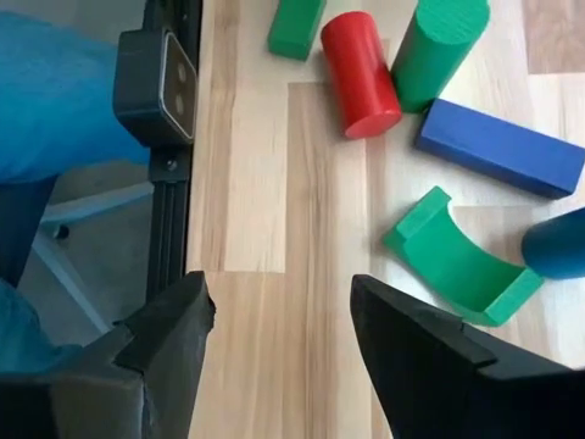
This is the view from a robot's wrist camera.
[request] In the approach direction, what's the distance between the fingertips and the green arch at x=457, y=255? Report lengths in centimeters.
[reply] 8
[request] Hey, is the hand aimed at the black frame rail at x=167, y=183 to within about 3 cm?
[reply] no
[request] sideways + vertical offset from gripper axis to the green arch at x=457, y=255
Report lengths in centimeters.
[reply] right: 9, down: 3
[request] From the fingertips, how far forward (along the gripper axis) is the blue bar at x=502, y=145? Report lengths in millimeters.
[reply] 99
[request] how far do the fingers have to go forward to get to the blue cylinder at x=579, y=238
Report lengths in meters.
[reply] 0.05
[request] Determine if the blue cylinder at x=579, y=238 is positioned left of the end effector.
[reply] no
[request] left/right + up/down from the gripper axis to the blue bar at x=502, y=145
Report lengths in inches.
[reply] right: 5, up: 1
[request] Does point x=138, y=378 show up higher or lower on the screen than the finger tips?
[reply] lower
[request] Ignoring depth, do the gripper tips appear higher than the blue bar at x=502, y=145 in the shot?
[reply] no
